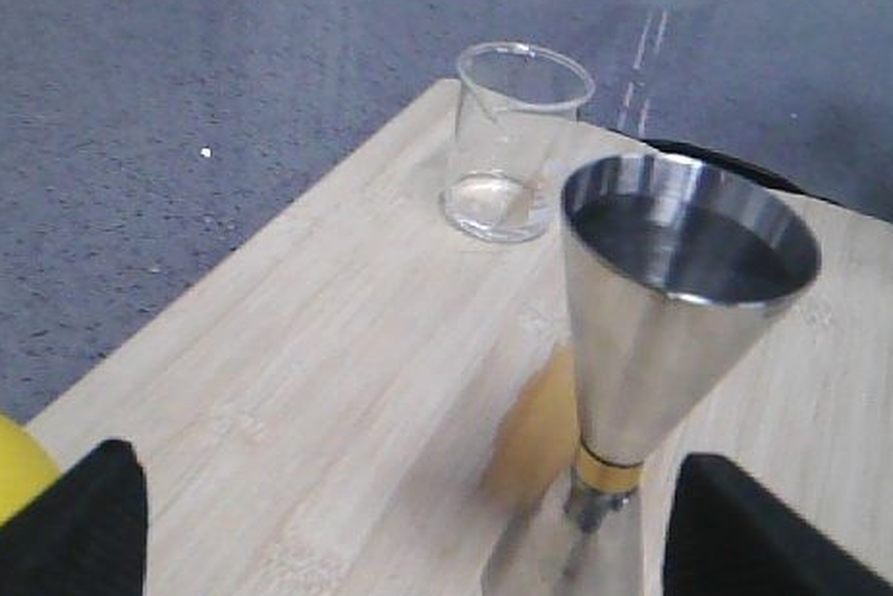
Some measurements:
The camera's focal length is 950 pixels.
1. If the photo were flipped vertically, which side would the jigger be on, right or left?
right
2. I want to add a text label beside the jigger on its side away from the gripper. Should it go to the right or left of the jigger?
right
